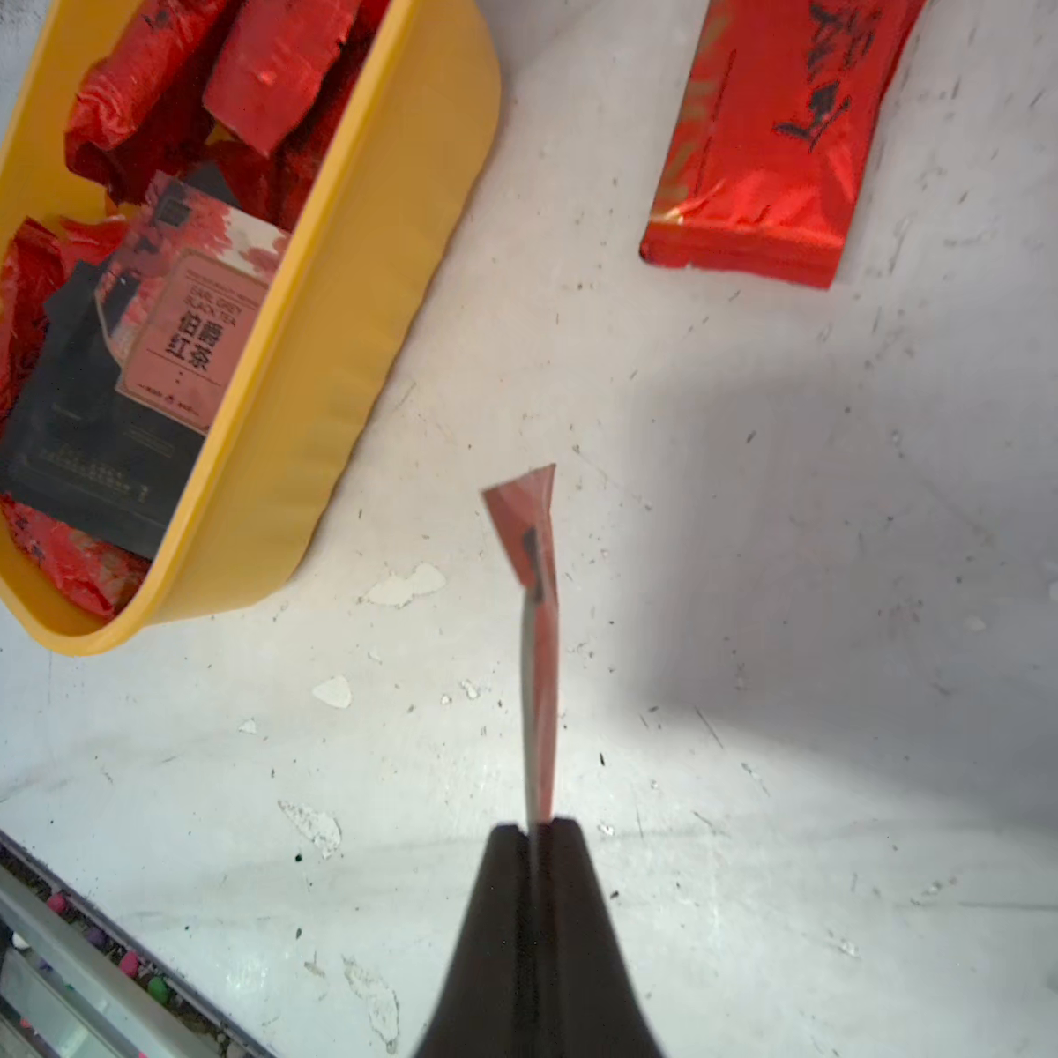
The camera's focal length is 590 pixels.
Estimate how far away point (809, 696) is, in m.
0.155
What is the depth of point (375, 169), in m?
0.160
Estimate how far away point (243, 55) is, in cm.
18.1
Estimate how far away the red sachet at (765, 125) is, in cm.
15.9
